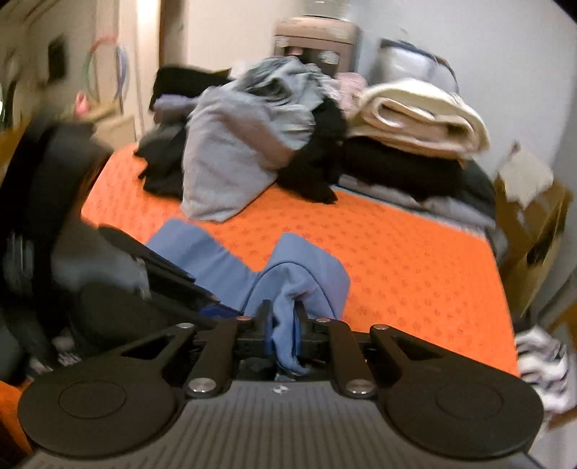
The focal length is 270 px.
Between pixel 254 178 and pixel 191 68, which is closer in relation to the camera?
pixel 254 178

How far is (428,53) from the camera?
1.771 feet

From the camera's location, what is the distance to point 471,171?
0.398m

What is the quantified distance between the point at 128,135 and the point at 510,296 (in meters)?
3.226

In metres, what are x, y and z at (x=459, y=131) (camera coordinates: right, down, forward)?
(0.264, -0.166, 0.312)

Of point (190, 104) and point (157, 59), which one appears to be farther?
point (157, 59)

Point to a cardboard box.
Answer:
(530, 231)

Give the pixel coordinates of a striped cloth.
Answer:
[544,371]

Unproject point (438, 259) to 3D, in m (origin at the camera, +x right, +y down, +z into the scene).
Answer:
(0.219, 0.024, 0.332)

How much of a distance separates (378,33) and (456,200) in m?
0.785

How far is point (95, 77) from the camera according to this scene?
2.082m

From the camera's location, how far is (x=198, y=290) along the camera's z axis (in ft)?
0.600

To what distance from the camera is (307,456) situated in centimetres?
3.5

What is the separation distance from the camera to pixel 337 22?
2.033 ft

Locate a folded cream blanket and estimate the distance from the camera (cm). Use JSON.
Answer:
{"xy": [418, 115], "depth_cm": 31.8}

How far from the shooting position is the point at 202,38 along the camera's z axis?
3.156 feet

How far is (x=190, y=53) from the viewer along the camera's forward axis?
102.7cm

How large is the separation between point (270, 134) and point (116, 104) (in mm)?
2957

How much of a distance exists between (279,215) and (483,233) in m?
0.377

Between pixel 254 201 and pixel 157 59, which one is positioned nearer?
pixel 254 201
